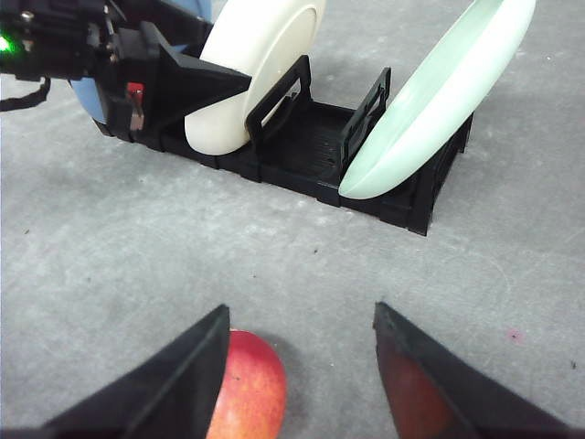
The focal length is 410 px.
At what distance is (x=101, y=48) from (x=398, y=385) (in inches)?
11.30

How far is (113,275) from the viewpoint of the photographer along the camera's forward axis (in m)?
0.370

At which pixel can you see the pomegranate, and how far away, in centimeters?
(251, 388), 22.8 centimeters

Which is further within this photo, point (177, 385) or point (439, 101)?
point (439, 101)

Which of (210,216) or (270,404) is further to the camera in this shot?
(210,216)

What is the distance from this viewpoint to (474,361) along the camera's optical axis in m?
0.278

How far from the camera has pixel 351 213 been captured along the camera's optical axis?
37.3 centimetres

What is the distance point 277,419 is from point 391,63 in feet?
1.398

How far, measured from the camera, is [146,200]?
42.4cm

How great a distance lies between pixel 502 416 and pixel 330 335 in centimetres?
24.2

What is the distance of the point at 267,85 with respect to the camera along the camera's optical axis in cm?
36.9

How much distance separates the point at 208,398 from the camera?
0.103 metres

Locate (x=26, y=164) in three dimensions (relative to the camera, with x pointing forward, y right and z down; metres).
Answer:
(0.494, -0.326, -0.065)

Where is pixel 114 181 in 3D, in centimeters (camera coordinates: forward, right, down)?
(45.1, -20.2, -4.0)

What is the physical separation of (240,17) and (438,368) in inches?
11.78

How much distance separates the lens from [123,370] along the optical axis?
313 mm

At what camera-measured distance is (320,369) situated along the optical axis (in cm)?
29.1
